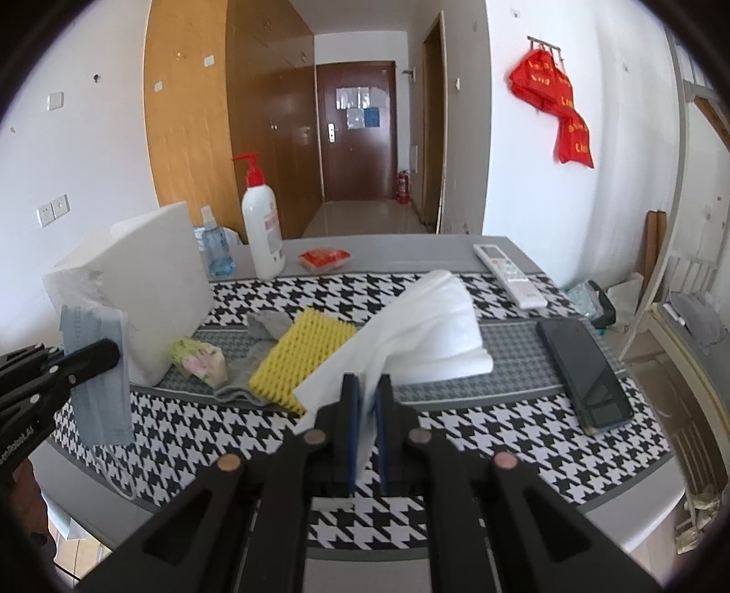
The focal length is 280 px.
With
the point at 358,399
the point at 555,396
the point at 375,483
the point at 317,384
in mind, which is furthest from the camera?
the point at 555,396

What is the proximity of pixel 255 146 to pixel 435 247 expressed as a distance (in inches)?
59.89

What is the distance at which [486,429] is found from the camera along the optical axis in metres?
0.205

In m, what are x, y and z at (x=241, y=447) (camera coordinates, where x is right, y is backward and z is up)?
(-0.105, -0.198, -0.116)

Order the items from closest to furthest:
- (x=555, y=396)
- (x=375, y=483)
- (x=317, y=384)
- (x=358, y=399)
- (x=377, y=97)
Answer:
1. (x=358, y=399)
2. (x=317, y=384)
3. (x=375, y=483)
4. (x=555, y=396)
5. (x=377, y=97)

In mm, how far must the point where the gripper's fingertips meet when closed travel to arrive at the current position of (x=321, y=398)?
23

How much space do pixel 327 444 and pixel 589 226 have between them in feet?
5.997

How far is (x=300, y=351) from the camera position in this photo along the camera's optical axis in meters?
0.258

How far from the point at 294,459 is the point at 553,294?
437mm

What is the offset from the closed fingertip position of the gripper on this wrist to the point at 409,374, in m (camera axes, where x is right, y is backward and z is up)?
(0.020, -0.002, 0.006)

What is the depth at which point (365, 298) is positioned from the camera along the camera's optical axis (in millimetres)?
373

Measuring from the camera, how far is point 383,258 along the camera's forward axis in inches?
18.48

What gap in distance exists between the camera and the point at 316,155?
10.343 feet

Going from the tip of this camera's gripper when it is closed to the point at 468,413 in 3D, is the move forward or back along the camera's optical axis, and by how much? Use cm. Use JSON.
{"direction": "forward", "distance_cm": 9.1}

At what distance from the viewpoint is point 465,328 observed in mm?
141

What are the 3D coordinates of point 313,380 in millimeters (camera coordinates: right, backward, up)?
(-27, -142, -37)

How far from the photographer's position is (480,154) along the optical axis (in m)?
1.171

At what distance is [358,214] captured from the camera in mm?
3191

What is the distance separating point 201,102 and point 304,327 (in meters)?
1.515

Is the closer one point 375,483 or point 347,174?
point 375,483

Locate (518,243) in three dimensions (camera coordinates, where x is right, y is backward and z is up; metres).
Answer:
(0.825, -1.314, 0.361)

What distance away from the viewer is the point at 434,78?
187.4 centimetres

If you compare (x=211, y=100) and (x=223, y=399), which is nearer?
(x=223, y=399)

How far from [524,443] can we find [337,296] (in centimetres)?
28.8

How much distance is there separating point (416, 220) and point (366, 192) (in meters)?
1.110

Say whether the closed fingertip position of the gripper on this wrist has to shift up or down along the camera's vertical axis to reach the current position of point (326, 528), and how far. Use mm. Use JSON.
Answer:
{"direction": "down", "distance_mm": 113}

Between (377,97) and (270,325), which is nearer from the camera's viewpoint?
(270,325)
